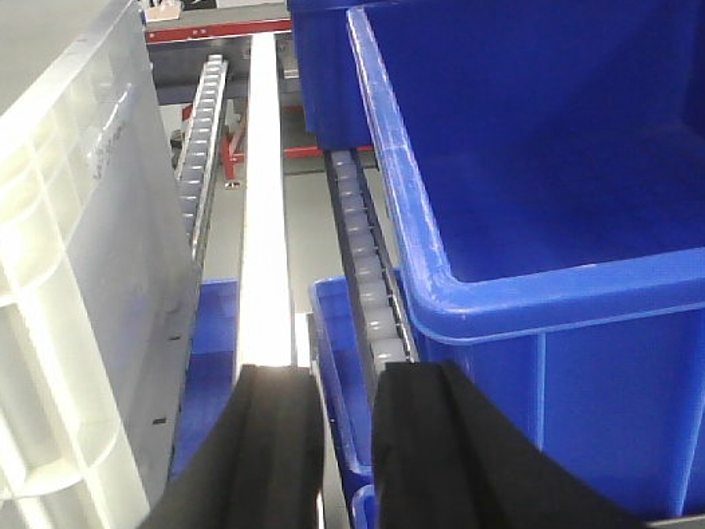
Which is the far one, point (571,478) or the blue bin at (560,229)? Format: JSON
Answer:
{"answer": "blue bin at (560,229)"}
Which is the far one, point (613,201) or point (614,482)? Format: JSON
Answer:
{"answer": "point (613,201)"}
Which is the far one, point (186,528) or point (575,461)? Format: JSON
Answer:
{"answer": "point (575,461)"}
Which is the far one, point (266,319) or point (442,437)? Format: JSON
Answer:
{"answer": "point (266,319)"}
Next, the distance between point (613,201) and the blue bin at (560,229). (Unit: cm) Format: JSON
Answer:
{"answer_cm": 6.7}
Any idea how far point (186,528) is from point (442,437) (cm)? Format: JSON
Answer:
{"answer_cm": 3.7}
